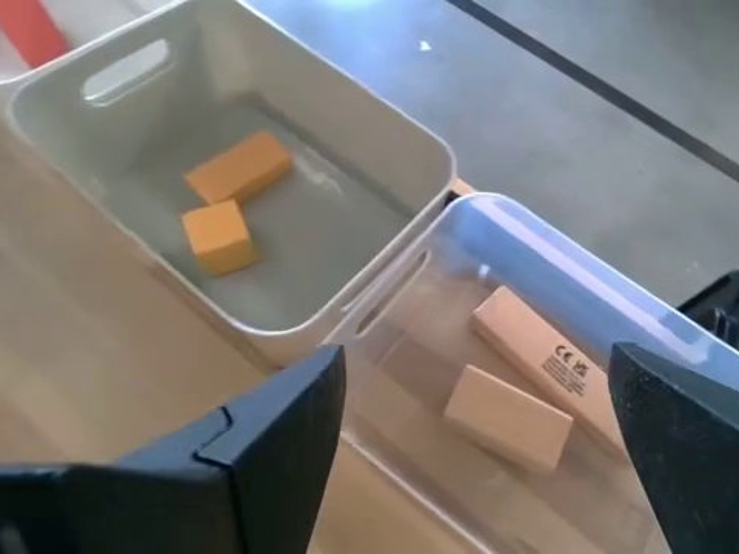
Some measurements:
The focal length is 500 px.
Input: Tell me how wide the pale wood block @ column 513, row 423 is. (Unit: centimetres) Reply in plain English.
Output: The pale wood block @ column 513, row 423 is roughly 3.4 cm across.
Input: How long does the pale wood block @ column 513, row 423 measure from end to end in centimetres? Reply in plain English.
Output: Judging from the image, the pale wood block @ column 513, row 423 is about 6.1 cm long.
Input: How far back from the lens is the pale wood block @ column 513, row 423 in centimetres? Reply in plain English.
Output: As far as I can tell, the pale wood block @ column 513, row 423 is 25.3 cm from the camera.
